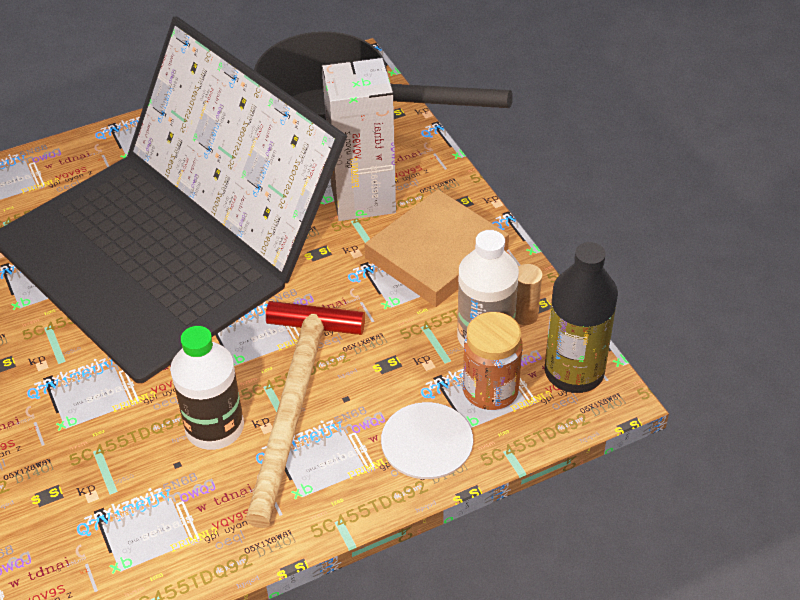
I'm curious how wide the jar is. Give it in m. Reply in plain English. From the image, the width of the jar is estimated at 0.06 m.
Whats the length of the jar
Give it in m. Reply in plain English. The overall length of the jar works out to 0.11 m.
